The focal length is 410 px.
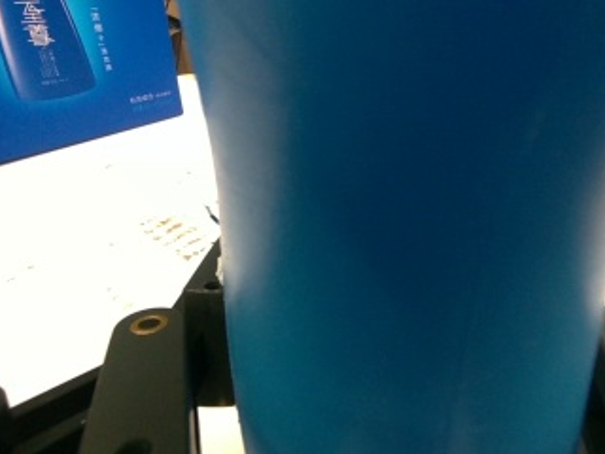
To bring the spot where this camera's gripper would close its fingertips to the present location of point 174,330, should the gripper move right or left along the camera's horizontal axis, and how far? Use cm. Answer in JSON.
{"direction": "left", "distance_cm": 3.9}

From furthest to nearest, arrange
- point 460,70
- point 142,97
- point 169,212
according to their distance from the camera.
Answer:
point 142,97 → point 169,212 → point 460,70

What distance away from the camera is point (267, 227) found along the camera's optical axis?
0.165 ft

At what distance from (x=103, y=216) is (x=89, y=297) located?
0.291 feet

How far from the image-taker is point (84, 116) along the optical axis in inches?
16.12

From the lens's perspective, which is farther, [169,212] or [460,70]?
[169,212]

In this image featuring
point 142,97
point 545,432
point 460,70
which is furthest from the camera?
point 142,97

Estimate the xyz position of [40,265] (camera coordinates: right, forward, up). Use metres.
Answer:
(-0.147, 0.239, -0.022)

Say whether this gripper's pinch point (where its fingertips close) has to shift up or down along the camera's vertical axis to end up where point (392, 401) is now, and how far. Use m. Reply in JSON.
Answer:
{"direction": "down", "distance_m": 0.017}

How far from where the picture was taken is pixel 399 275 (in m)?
0.046

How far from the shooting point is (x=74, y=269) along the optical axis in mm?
234

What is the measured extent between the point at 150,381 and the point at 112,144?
395 millimetres

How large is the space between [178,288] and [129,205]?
0.367ft

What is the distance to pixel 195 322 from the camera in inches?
3.25

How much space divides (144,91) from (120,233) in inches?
9.36

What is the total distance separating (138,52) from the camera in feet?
1.393

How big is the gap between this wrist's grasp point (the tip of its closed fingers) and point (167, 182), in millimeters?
250

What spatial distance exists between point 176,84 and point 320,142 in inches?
18.66

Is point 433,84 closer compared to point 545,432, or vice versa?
point 433,84

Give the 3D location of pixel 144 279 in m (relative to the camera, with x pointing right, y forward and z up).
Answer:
(-0.083, 0.223, -0.028)

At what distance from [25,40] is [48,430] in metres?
0.394

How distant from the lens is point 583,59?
3.4cm

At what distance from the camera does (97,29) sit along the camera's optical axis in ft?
1.283

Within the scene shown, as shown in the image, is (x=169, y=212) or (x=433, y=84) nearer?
(x=433, y=84)

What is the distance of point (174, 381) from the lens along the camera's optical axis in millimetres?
63

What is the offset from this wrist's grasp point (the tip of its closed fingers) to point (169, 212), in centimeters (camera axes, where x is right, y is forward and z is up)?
(-10.5, 17.3, 1.6)

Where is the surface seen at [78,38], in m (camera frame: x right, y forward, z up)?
(-0.203, 0.383, 0.171)
